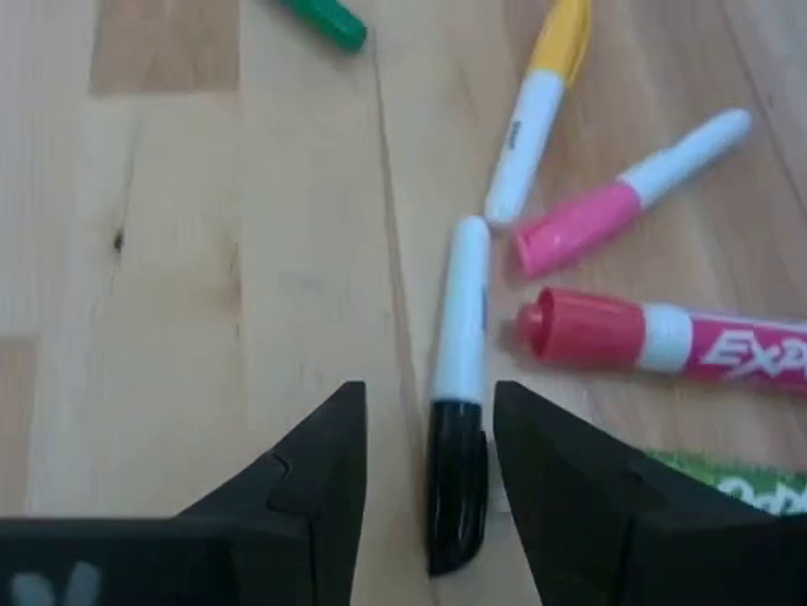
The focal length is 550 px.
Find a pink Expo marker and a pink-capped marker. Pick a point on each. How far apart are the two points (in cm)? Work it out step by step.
Pink Expo marker: at (580, 329), depth ≈ 13.0 cm
Pink-capped marker: at (553, 238), depth ≈ 14.4 cm
Difference across the image ≈ 2.3 cm
Depth difference = 14.4 − 13.0 = 1.4 cm
Straight-line distance = √(difference across the image² + depth difference²) = √(2.3² + 1.4²) = 2.7 cm
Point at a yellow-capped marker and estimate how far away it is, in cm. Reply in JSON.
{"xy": [565, 32], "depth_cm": 16.6}
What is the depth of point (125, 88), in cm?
16.5
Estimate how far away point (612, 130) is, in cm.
16.6
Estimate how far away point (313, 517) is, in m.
0.060
